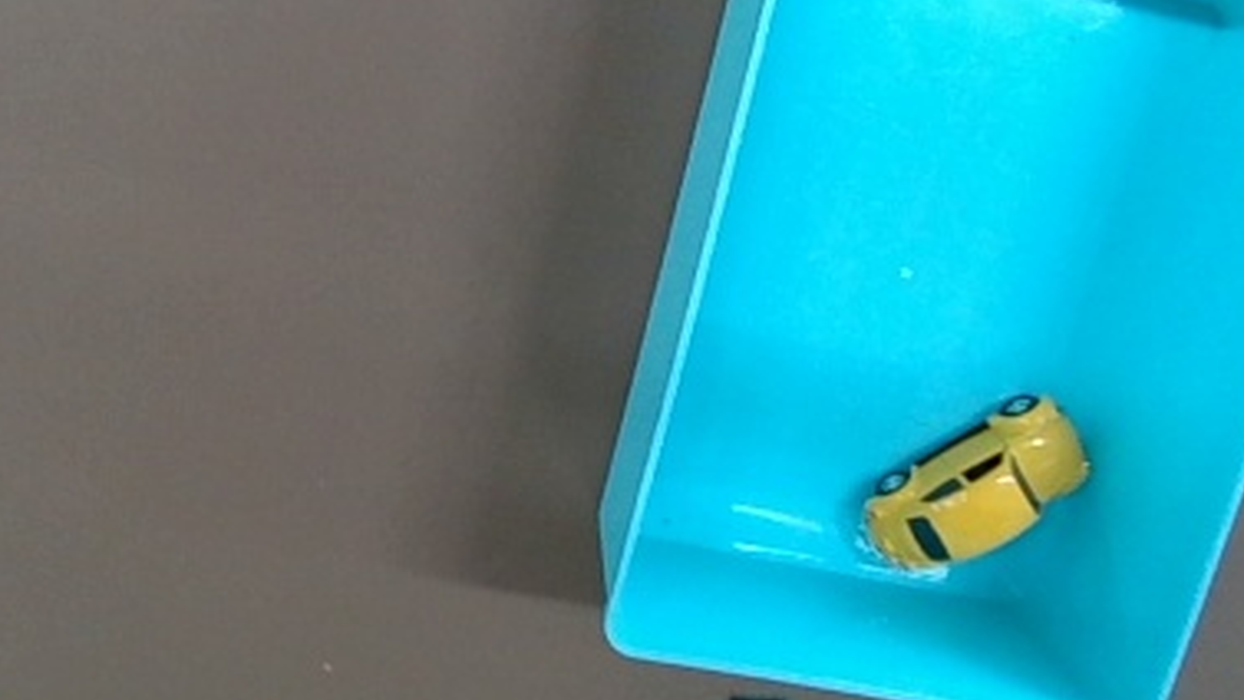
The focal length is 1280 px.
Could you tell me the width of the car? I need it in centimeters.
Around 5.0 centimeters, I'd say.
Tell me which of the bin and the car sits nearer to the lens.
Going with the bin.
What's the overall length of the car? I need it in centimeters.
10.4 centimeters, roughly.
